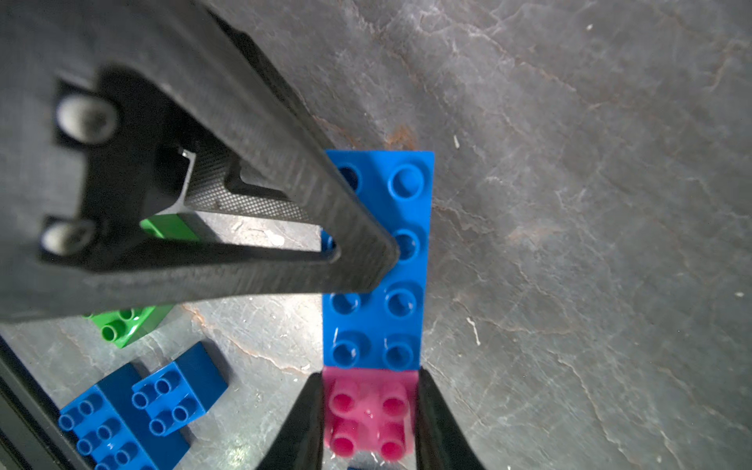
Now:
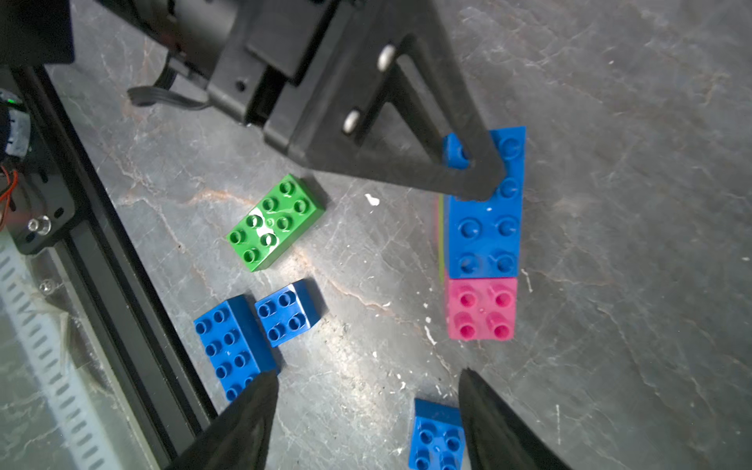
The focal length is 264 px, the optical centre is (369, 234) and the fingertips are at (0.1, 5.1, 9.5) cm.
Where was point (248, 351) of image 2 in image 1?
[134, 441]
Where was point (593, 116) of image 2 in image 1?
[561, 111]
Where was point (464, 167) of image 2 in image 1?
[326, 258]
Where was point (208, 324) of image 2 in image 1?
[76, 416]
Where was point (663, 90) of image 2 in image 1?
[658, 68]
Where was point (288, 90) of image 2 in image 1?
out of view
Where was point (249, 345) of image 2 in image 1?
[135, 434]
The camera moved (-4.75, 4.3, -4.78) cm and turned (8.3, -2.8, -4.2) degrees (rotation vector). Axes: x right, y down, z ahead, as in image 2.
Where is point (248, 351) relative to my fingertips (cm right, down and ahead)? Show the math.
Same point in image 1: (134, 441)
Lens distortion: small
Corrected for the turn = (134, 441) rotated by (-8.3, 2.8, 4.2) degrees = (111, 479)
Parallax in x = 111 - 248 = -137 px
Pixels from centre = 111 - 369 = -258 px
Depth = (focal length * move right - pixels from centre * move ahead) / parallax = (264 * (-4.75) - (-258) * (-4.78)) / (-137) = (-1254 - 1233.24) / (-137) = -2487.24 / (-137) = 18.2 cm
Right of the camera: about -8.3 cm
Down from the camera: about 7.5 cm
From the fingertips = (right, down, depth) - fingertips = (-8.3, 7.5, 18.2) - (0.1, 5.1, 9.5) = (-8.4, 2.4, 8.7) cm
Between the fingers? no
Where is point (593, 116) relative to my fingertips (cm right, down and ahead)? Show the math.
Same point in image 1: (561, 111)
Lens distortion: small
Corrected for the turn = (561, 111) rotated by (-8.3, 2.8, 4.2) degrees = (578, 166)
Parallax in y = 166 - 116 = 50 px
Pixels from centre = 166 - 234 = -68 px
Depth = (focal length * move down - pixels from centre * move ahead) / parallax = (264 * 4.3 - (-68) * (-4.78)) / 50 = (1135.2 - 325.04) / 50 = 810.16 / 50 = 16.2 cm
Right of the camera: about 13.8 cm
Down from the camera: about -6.8 cm
From the fingertips = (right, down, depth) - fingertips = (13.8, -6.8, 16.2) - (0.1, 5.1, 9.5) = (13.7, -11.9, 6.7) cm
Between the fingers? no
